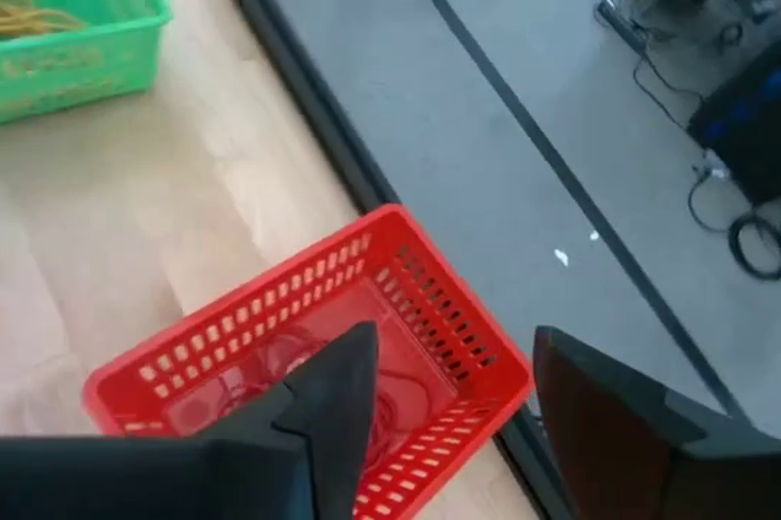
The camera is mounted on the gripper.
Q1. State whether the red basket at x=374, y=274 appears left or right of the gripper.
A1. left

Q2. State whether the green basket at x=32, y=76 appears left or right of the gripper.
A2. left

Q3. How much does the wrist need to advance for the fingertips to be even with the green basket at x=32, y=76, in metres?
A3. 0.142

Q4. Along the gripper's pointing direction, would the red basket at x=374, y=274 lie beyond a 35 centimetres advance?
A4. No.

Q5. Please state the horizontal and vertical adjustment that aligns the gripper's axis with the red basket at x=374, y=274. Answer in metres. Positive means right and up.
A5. -0.035, -0.044

